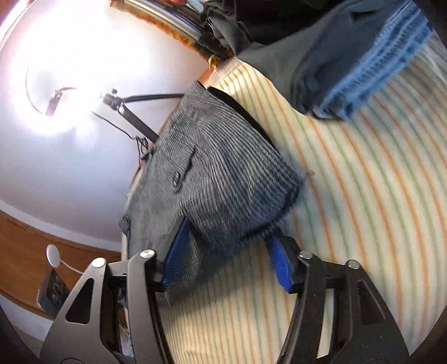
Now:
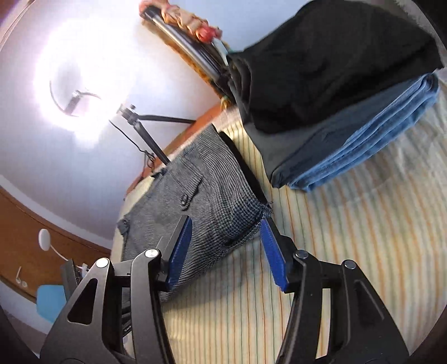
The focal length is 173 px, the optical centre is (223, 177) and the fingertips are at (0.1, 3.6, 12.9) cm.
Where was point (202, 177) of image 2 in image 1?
[195, 147]
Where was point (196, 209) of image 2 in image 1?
[191, 188]
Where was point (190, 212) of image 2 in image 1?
[183, 194]
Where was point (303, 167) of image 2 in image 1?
[333, 75]
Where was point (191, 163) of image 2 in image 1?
[181, 133]
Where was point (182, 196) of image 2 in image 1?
[174, 175]
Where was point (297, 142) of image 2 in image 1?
[314, 32]
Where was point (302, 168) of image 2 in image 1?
[332, 79]
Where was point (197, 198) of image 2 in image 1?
[191, 174]
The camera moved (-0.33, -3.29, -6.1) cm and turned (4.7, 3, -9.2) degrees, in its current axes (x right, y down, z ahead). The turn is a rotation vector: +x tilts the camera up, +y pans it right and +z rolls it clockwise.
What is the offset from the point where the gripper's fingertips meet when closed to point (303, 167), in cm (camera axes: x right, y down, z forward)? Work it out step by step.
Match in image 1: (333, 75)
Lens distortion: too large to triangulate
Depth by eye ≈ 13.6 cm
Right of the camera ≈ 6.9 cm
Down from the camera ≈ -0.9 cm
From the fingertips = (right, down, depth) − fingertips = (6.9, -0.9, 13.6) − (0.1, 3.6, 12.9) = (6.8, -4.5, 0.7) cm
Is that point where the fingertips would close? no
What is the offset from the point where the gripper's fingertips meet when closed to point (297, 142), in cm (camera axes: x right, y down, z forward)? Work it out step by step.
Match in image 1: (314, 32)
Lens distortion: too large to triangulate
Depth by eye ≈ 12.1 cm
Right of the camera ≈ 5.6 cm
Down from the camera ≈ -2.7 cm
From the fingertips = (right, down, depth) − fingertips = (5.6, -2.7, 12.1) − (0.1, 3.6, 12.9) = (5.5, -6.3, -0.8) cm
Is that point where the fingertips would close? no
